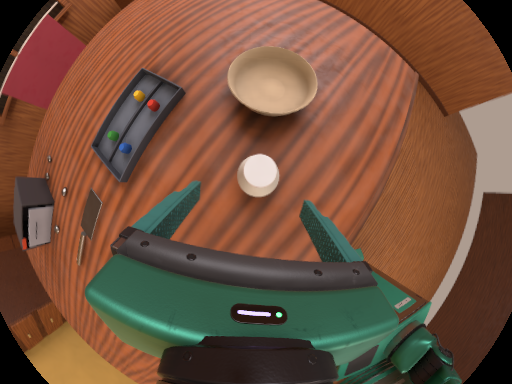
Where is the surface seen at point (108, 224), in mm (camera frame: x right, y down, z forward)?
(-295, 65, 246)

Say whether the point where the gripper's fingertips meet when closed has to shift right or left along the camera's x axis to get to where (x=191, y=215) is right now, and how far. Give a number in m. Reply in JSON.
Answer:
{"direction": "left", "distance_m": 0.094}

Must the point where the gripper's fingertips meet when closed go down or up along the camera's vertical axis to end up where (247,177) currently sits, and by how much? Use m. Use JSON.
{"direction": "up", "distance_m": 0.023}

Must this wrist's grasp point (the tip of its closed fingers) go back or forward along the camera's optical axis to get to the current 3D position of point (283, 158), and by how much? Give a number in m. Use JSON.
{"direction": "forward", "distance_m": 0.040}

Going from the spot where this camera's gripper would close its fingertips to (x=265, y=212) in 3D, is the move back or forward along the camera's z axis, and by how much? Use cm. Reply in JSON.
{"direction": "forward", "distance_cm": 4.2}

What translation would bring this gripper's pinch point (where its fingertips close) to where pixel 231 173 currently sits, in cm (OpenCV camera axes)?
(-3.1, -3.7, 3.9)

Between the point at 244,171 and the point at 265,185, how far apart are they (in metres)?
0.024

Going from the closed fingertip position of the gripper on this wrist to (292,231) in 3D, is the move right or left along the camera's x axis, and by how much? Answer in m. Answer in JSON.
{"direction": "right", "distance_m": 0.061}

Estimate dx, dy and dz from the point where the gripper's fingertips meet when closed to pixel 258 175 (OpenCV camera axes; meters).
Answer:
(0.008, -0.025, -0.050)

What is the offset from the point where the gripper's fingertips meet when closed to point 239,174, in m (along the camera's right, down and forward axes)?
(-0.015, -0.031, -0.001)

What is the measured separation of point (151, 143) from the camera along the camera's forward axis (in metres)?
0.244

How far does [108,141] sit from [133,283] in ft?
1.133

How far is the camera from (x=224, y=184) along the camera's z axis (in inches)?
9.75

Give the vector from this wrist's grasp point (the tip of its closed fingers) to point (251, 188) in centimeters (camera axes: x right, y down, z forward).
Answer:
(0.0, -1.3, -1.6)

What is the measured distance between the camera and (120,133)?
9.42 inches

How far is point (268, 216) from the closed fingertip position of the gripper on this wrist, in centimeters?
5.5

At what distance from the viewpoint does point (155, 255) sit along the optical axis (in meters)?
0.061

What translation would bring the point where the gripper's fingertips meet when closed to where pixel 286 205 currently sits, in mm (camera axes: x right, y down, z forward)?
(51, 11, 42)

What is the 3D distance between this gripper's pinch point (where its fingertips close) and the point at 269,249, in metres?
0.094

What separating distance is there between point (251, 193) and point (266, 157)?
0.216ft
